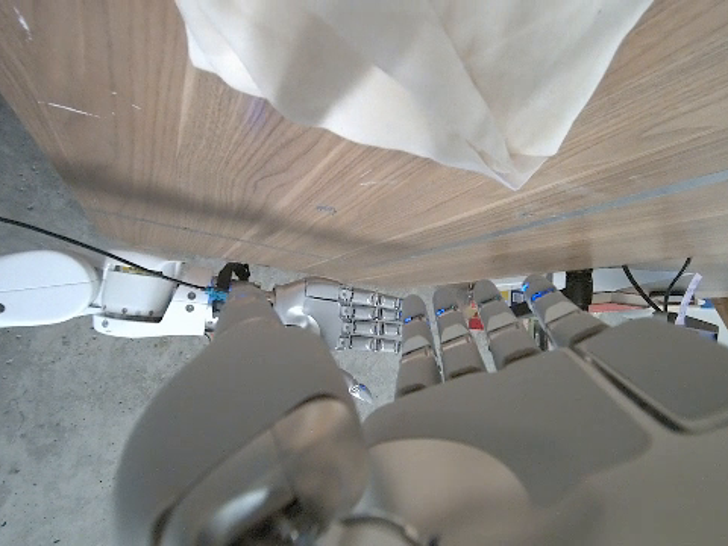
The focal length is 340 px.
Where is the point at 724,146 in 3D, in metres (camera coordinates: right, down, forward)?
(0.246, -0.079, 0.215)

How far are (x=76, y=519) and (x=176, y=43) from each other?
827mm

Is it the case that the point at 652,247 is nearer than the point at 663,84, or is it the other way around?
the point at 663,84

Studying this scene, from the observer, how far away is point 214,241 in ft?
2.18

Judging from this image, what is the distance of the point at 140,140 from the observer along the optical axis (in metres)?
0.30

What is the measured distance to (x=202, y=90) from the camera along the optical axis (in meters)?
0.23

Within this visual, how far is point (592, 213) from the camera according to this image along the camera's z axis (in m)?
0.34

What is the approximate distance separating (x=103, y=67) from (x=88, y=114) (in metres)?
0.07

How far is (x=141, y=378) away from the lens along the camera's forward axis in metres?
0.73

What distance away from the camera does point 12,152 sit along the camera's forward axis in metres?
0.67

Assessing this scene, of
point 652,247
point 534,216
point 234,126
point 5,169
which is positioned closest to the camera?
point 234,126

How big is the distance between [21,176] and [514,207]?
0.85 m

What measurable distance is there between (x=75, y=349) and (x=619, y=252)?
0.96 metres

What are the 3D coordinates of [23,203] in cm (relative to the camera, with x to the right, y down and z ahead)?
(-61.4, -11.3, 66.7)

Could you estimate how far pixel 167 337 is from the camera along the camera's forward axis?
29.84 inches

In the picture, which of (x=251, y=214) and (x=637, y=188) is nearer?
(x=637, y=188)

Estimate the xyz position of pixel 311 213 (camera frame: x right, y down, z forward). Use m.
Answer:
(-0.064, -0.068, 0.434)

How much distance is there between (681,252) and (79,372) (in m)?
1.03

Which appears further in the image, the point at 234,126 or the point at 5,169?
the point at 5,169

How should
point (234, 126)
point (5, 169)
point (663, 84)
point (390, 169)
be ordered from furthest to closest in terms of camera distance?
point (5, 169) > point (390, 169) > point (234, 126) > point (663, 84)

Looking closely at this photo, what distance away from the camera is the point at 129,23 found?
0.19m

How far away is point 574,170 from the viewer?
0.879ft

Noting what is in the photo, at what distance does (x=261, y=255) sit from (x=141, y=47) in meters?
0.55
